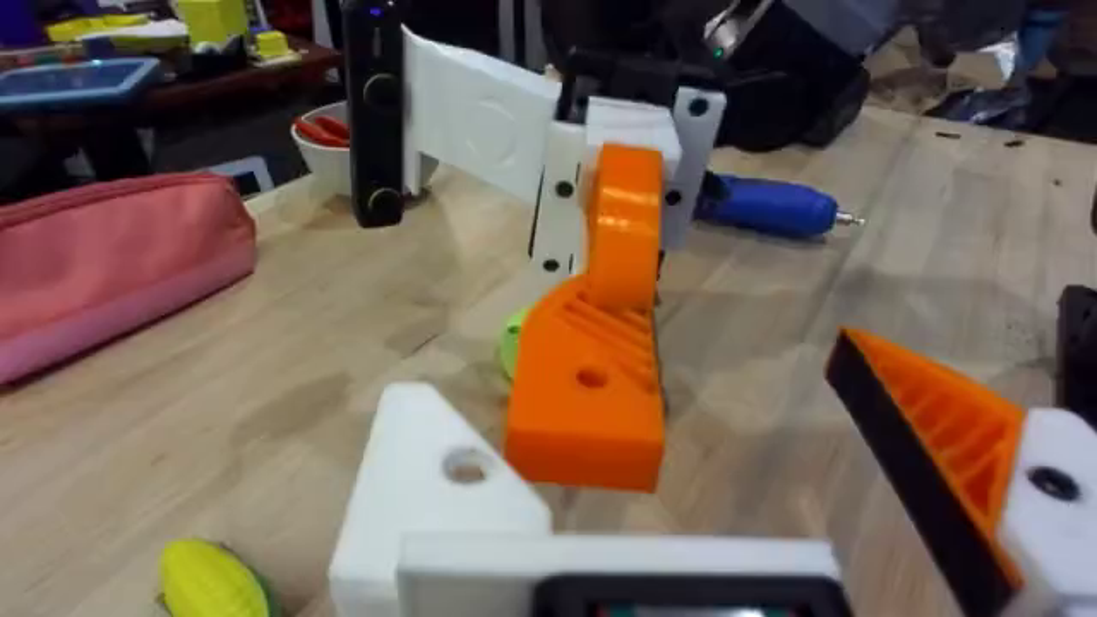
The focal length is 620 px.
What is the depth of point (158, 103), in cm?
128.0
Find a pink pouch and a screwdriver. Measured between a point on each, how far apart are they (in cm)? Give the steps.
Pink pouch: at (120, 249), depth ≈ 46.3 cm
Screwdriver: at (779, 208), depth ≈ 55.4 cm
Gap across the image ≈ 52.5 cm
Depth gap = 55.4 - 46.3 = 9.1 cm
Total distance = sqrt(gap across the image^2 + depth gap^2) = sqrt(52.5^2 + 9.1^2) = 53.3 cm
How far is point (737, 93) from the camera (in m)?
0.30
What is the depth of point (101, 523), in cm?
33.8
